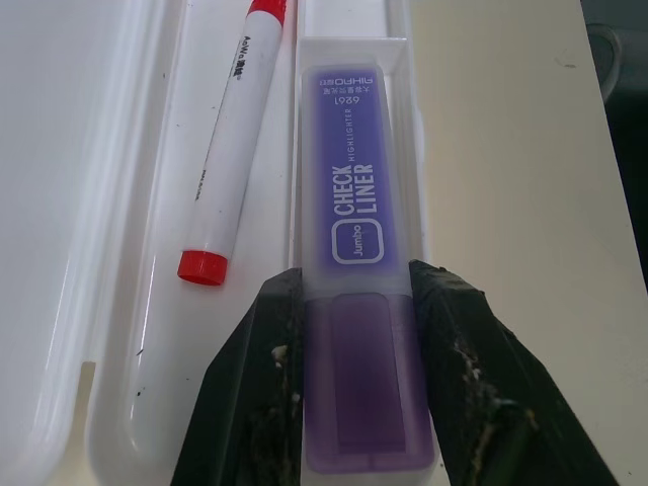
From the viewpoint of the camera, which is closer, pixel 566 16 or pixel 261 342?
pixel 261 342

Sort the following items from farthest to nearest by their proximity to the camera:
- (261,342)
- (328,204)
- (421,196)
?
(421,196), (328,204), (261,342)

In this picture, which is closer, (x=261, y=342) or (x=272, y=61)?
(x=261, y=342)

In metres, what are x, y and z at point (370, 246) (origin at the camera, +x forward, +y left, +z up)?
(0.091, -0.011, 0.000)

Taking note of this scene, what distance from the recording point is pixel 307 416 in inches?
3.04

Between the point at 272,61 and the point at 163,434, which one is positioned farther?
the point at 272,61

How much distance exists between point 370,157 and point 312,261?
0.03m

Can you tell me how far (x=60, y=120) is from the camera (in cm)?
12.8

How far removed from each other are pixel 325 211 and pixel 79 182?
8.1cm

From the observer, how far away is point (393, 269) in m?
0.09

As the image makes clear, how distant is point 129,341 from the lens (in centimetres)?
10.9

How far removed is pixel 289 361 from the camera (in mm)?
65

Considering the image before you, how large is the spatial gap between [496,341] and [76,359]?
10.5cm

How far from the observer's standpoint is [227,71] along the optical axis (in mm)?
135

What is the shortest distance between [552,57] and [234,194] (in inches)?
5.03

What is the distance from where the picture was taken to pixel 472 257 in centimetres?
12.0

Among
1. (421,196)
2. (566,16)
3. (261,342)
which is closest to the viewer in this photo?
(261,342)

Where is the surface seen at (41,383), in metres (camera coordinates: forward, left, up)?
(0.105, 0.075, -0.036)

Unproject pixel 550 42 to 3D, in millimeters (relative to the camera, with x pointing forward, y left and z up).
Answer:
(148, -87, 78)

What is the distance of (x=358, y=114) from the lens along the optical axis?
4.32 inches

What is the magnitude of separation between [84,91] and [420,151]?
11.2cm

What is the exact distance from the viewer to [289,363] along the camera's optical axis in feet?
0.21

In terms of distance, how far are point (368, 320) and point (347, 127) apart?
5.4 cm
